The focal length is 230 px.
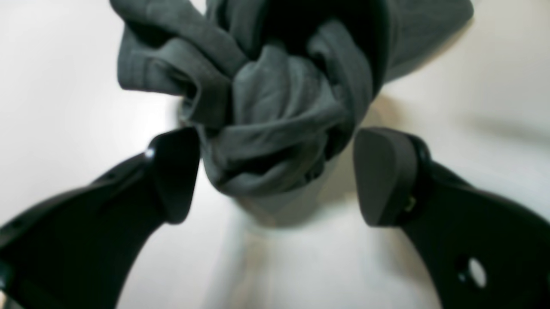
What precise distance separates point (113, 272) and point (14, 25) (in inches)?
11.07

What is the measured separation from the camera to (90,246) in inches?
2.21

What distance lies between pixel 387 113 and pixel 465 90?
69 millimetres

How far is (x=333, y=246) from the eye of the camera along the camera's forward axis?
14.9cm

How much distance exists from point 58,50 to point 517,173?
1.233ft

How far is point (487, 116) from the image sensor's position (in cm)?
18.0

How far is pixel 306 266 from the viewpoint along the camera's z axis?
0.476 feet

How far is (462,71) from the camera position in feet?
0.63

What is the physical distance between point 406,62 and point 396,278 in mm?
157

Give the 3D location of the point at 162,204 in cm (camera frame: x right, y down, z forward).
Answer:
(-3.9, 1.6, 7.8)

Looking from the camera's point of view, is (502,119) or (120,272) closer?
(120,272)

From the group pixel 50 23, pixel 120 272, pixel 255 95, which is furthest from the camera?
pixel 50 23

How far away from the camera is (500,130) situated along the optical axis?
6.95 inches

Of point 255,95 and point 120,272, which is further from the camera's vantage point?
point 255,95

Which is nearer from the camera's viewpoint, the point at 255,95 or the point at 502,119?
the point at 255,95

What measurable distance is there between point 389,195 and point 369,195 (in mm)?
12

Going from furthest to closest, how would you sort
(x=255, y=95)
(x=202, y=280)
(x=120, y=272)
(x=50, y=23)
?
(x=50, y=23) > (x=202, y=280) > (x=255, y=95) > (x=120, y=272)

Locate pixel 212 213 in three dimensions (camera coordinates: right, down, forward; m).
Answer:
(-0.044, 0.038, 0.155)

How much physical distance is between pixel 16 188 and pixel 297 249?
0.20m

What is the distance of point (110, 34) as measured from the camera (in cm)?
19.9

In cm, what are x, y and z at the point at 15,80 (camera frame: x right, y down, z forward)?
(-21.6, -6.2, 18.5)

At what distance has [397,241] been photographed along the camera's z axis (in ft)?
0.49

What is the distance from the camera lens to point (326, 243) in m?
0.15
